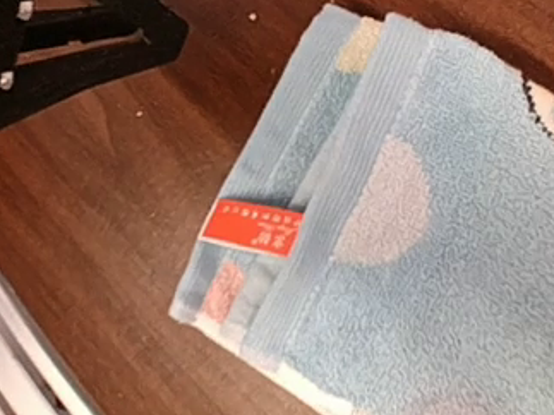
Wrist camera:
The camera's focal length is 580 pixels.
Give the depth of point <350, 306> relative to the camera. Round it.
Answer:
About 7 in.
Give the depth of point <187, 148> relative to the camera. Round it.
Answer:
About 9 in.
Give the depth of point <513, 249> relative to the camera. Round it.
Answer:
About 6 in.
